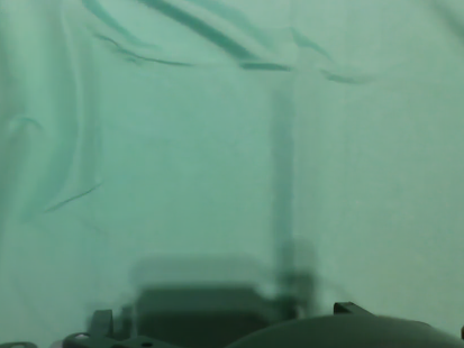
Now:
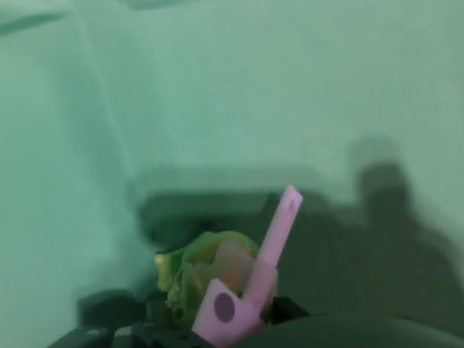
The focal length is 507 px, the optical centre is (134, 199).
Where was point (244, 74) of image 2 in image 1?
[378, 134]
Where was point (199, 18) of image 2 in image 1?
[363, 94]
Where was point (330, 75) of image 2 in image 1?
[429, 152]
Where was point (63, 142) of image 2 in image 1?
[260, 137]
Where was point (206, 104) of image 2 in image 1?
[350, 144]
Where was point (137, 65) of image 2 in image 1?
[318, 108]
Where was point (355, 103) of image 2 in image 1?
[439, 173]
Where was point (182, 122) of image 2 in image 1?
[333, 149]
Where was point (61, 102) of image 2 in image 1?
[268, 114]
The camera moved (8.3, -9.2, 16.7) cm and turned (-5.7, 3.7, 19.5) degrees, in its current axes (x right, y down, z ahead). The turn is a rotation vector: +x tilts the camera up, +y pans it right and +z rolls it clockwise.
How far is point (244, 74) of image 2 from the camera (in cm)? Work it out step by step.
Match in image 1: (378, 134)
Lens distortion: small
Without the rotation = (378, 134) rotated by (5.7, -3.7, -19.5) degrees = (301, 12)
Parallax in y = 12 - 74 = -62 px
Pixels from centre = 12 - 199 = -187 px
Depth = (focal length * move down - pixels from centre * move ahead) / parallax = (507 * (-9.2) - (-187) * 16.7) / (-62) = (-4664.4 - (-3122.9)) / (-62) = -1541.5 / (-62) = 24.9 cm
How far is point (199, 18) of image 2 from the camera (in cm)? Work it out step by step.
Match in image 1: (363, 94)
Lens distortion: small
Without the rotation = (363, 94) rotated by (5.7, -3.7, -19.5) degrees = (275, -22)
Parallax in x = 275 - 199 = 76 px
Pixels from centre = 275 - 134 = 141 px
Depth = (focal length * move right - pixels from centre * move ahead) / parallax = (507 * 8.3 - 141 * 16.7) / 76 = (4208.1 - 2354.7) / 76 = 1853.4 / 76 = 24.4 cm
